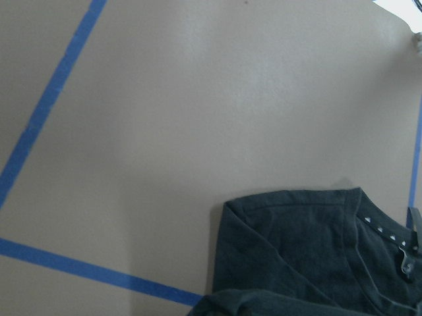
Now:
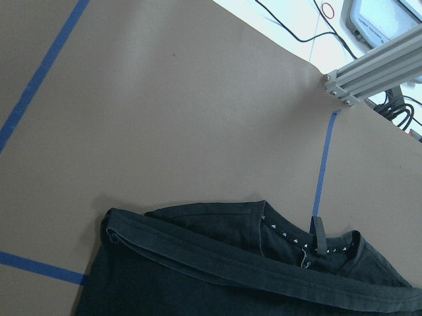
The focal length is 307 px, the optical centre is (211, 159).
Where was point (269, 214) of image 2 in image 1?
[363, 205]
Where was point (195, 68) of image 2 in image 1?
[272, 21]
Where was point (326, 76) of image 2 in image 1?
[418, 35]
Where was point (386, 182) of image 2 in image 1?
out of view
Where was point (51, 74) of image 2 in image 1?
[102, 23]
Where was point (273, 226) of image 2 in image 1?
[368, 220]
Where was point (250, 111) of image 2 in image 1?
[336, 76]
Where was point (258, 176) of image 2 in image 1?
[348, 157]
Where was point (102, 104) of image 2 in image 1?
[165, 63]
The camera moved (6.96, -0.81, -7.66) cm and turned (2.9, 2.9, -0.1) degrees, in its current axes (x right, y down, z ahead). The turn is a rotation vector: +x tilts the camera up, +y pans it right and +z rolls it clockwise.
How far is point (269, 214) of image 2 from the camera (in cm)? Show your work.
Match in image 1: (363, 205)
Lens distortion: small
With the camera's turn undone = (363, 205) rotated by (-2.9, -2.9, 0.1) degrees = (345, 220)
Parallax in x = 345 - 269 = 76 px
Pixels from centre = 345 - 211 = 134 px
Depth = (focal length * move right - pixels from centre * move ahead) / parallax = (307 * 6.96 - 134 * (-7.66)) / 76 = (2136.72 - (-1026.44)) / 76 = 3163.16 / 76 = 41.6 cm
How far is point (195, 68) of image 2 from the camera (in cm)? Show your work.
Match in image 1: (272, 21)
Lens distortion: small
With the camera's turn undone = (272, 21) rotated by (-2.9, -2.9, 0.1) degrees = (255, 40)
Parallax in x = 255 - 195 = 60 px
Pixels from centre = 255 - 211 = 44 px
Depth = (focal length * move right - pixels from centre * move ahead) / parallax = (307 * 6.96 - 44 * (-7.66)) / 60 = (2136.72 - (-337.04)) / 60 = 2473.76 / 60 = 41.2 cm
